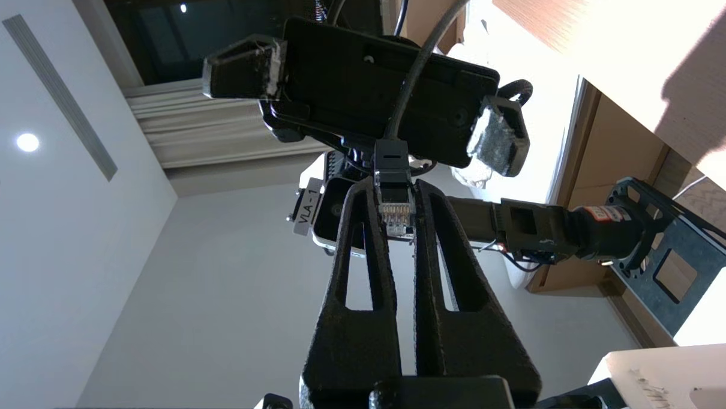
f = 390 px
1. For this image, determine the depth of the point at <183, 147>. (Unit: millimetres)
Its depth is about 2925 millimetres.
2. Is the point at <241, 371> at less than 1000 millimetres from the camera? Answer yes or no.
no
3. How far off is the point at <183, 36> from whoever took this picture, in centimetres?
It's roughly 269.0 centimetres from the lens.
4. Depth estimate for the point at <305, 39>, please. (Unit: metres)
The camera is 0.189 metres from the point at <305, 39>.
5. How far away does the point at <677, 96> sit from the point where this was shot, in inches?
I'd say 18.0 inches.
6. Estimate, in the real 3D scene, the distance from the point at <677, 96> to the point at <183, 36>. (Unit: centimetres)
Looks like 295.5 centimetres.
